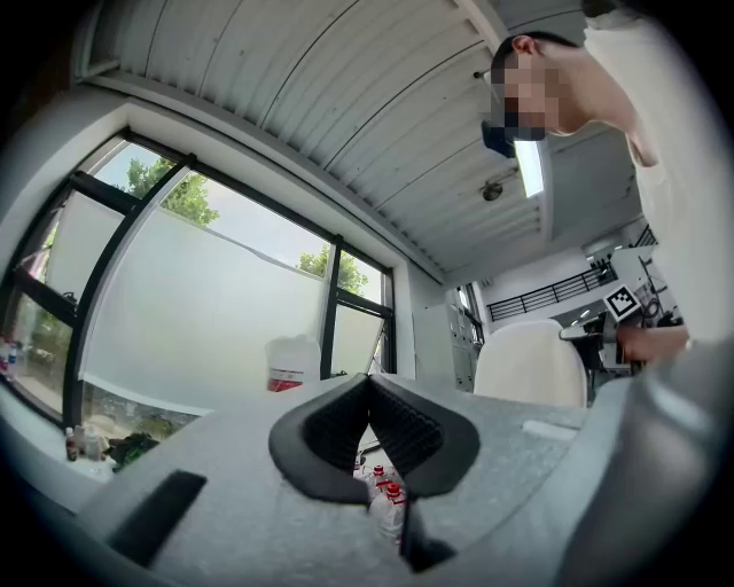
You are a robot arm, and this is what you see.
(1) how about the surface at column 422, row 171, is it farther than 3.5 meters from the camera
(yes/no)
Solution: No
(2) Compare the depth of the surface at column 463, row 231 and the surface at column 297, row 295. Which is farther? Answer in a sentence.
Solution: The surface at column 463, row 231 lies farther out.
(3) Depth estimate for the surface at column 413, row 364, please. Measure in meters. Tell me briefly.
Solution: Depth: 1.78 meters.
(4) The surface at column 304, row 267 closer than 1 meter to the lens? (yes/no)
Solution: No
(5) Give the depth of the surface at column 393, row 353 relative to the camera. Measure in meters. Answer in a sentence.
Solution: I'd estimate 2.00 meters.
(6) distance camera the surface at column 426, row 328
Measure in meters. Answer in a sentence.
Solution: The camera is 1.84 meters from the surface at column 426, row 328.
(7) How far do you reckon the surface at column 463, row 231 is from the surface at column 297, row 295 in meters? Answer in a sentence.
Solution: It comes to 2.30 meters.
